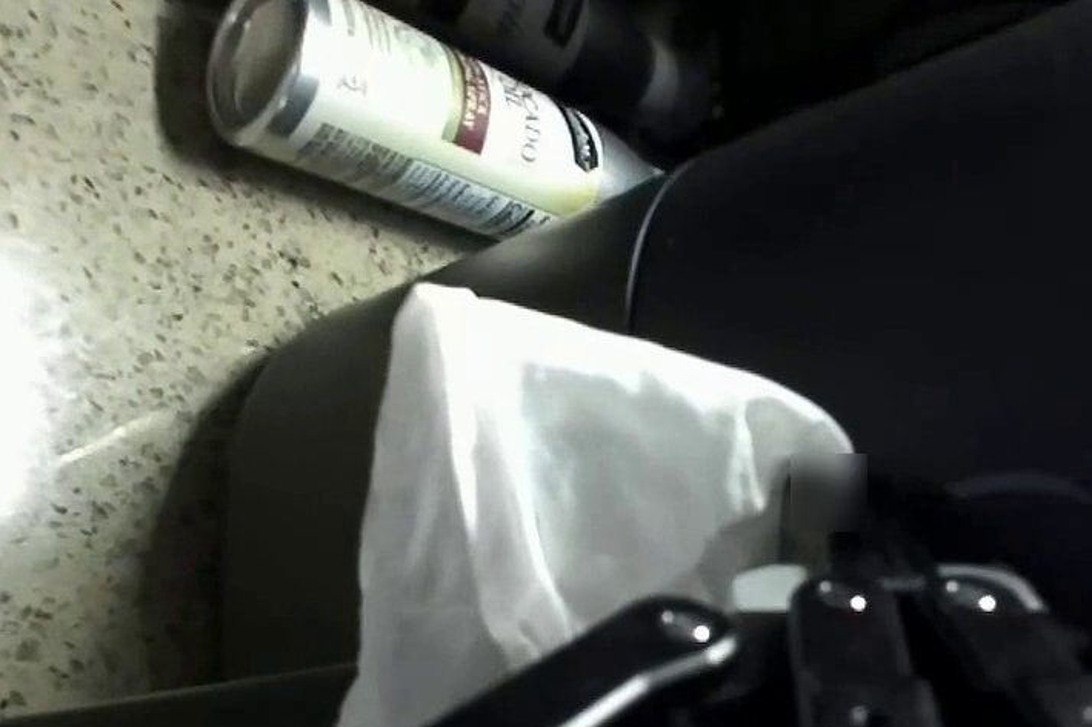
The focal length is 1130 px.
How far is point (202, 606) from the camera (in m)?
0.302
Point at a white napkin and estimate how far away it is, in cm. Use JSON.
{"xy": [594, 460], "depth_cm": 17.1}
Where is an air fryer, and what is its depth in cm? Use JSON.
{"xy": [1086, 274], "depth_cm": 16.3}
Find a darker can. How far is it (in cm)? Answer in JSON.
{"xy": [531, 3], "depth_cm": 39.3}
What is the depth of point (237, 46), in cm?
32.7
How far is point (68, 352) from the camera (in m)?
0.290
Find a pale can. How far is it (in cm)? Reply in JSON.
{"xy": [423, 103], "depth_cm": 34.0}
